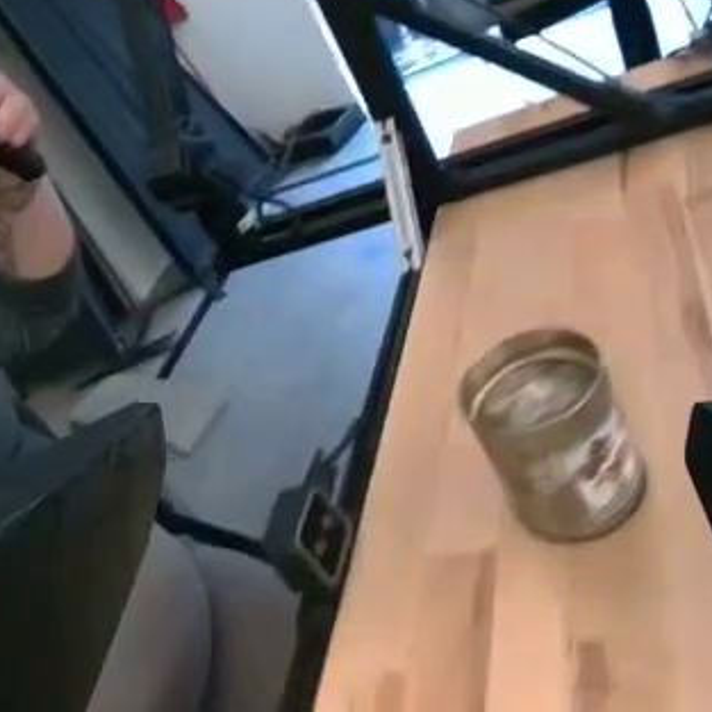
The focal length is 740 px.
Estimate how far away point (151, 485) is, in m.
0.10
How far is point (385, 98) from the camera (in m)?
0.71
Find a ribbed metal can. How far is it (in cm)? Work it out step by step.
Location: (535, 394)
Endpoints: (512, 336), (593, 537)
Apparent span = √((593 - 512)² + (537 - 336)²) = 217 px
Real span ≈ 11.4 cm
Distance = focal length · real span / apparent span = 740 · 11.4 / 217 = 38.9 cm
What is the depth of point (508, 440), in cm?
36.2
